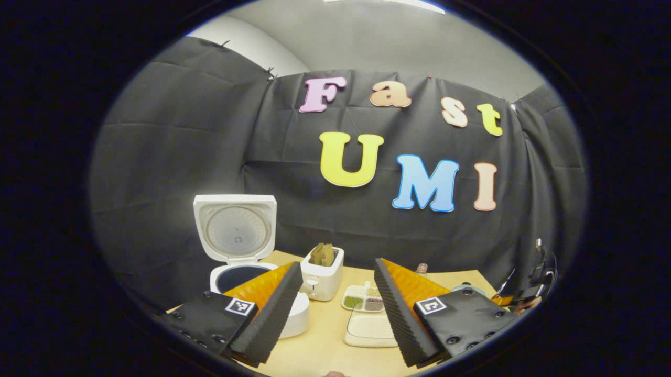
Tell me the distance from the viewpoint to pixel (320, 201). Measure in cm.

94.9 centimetres

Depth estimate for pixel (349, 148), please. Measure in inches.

35.7 inches

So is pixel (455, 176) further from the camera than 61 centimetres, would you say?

yes

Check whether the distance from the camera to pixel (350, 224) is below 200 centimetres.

yes

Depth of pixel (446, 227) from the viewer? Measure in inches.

31.6 inches

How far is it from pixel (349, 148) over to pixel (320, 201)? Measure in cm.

38.0 centimetres

